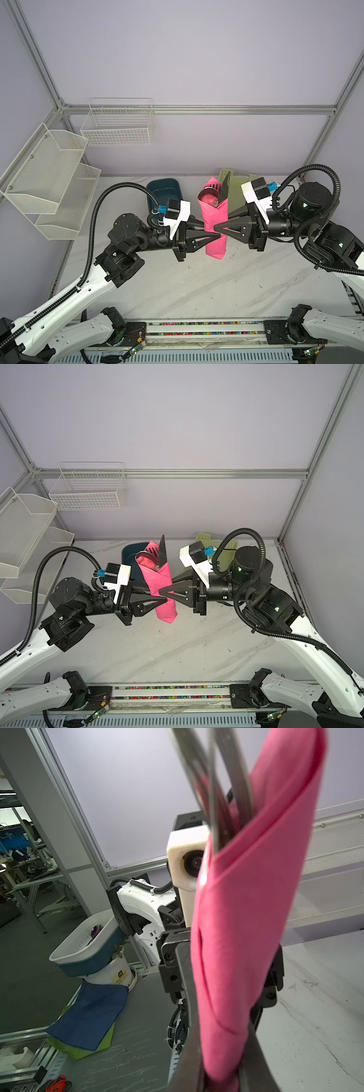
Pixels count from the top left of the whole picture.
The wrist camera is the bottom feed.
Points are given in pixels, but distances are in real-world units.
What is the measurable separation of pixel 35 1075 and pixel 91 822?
0.684 m

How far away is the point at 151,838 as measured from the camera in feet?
2.209

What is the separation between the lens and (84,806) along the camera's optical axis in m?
0.662

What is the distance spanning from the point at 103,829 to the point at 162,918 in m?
0.472

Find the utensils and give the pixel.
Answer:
[215, 791]

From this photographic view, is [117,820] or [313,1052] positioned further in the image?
[117,820]

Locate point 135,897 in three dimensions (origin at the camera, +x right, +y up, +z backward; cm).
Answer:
(-8.7, 2.4, -43.1)

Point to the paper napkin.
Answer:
(246, 917)

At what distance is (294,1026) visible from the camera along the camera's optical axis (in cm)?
49.8

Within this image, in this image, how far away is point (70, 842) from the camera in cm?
95.3

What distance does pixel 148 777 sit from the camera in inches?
23.38

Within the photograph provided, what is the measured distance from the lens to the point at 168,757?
1.844ft

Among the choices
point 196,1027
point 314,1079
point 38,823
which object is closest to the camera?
point 196,1027

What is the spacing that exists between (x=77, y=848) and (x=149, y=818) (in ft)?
1.513

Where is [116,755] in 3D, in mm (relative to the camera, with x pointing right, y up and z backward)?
(-169, 391, -583)

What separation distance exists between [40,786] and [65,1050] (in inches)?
33.77

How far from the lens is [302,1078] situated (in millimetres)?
410

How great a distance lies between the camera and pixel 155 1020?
673 millimetres

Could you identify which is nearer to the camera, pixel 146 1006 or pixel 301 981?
pixel 301 981
